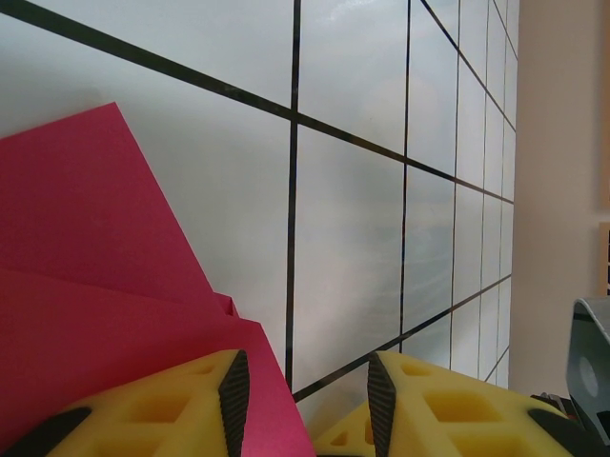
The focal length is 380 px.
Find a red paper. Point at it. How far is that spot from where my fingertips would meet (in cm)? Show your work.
Where the fingertips would meet: at (308, 367), depth ≈ 9.4 cm
Red paper: at (88, 218), depth ≈ 7.4 cm
Forward = object depth − fingertip depth = 7.4 − 9.4 = -2.0 cm
Right of the fingertips ≈ -4.4 cm
Down from the fingertips ≈ -3.7 cm
Total distance = √(forward² + right² + down²) = √((-2.0)² + (-4.4)² + (-3.7)²) = 6.1 cm
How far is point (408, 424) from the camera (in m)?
0.063
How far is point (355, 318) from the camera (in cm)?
17.0
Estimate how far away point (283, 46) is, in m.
0.126
